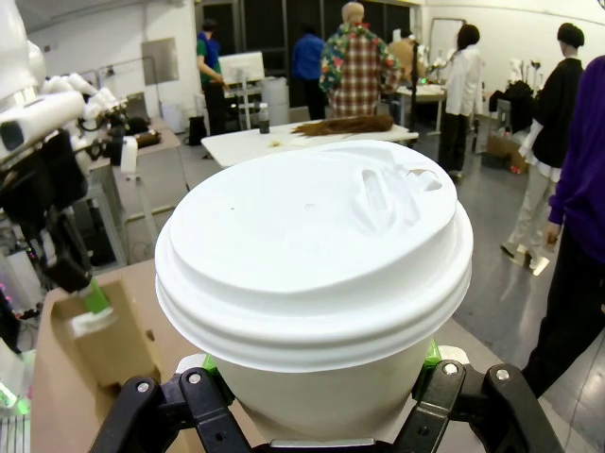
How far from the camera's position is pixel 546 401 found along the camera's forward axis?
4.073ft

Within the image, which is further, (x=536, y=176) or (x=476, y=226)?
(x=476, y=226)

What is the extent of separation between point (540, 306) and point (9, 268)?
358.3 centimetres

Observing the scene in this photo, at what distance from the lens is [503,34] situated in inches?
174.67

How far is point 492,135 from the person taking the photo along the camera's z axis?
160.51 inches

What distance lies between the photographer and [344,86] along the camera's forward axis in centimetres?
232.3

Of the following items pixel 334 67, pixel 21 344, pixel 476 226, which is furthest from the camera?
pixel 476 226

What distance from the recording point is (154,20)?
4791 millimetres

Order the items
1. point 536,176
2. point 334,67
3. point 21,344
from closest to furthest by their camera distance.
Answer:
point 21,344
point 536,176
point 334,67

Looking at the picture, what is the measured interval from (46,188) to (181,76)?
249.35 inches

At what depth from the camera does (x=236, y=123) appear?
481.3 cm

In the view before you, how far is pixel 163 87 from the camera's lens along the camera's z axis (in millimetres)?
5471

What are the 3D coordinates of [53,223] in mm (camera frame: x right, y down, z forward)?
(-217, -10, 244)

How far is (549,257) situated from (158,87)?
6.249 metres

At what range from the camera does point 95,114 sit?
175.3 cm

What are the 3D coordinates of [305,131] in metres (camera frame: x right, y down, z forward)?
(0.018, -0.605, 1.948)

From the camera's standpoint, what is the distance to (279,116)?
4.867 metres

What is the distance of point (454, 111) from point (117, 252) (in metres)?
3.259

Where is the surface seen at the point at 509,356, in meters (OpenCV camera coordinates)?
(1.125, 0.661, 1.561)

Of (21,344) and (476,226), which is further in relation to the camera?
(476,226)

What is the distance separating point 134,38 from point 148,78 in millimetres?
824

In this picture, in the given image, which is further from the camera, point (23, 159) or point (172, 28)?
point (172, 28)

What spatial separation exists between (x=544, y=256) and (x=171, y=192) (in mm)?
3520
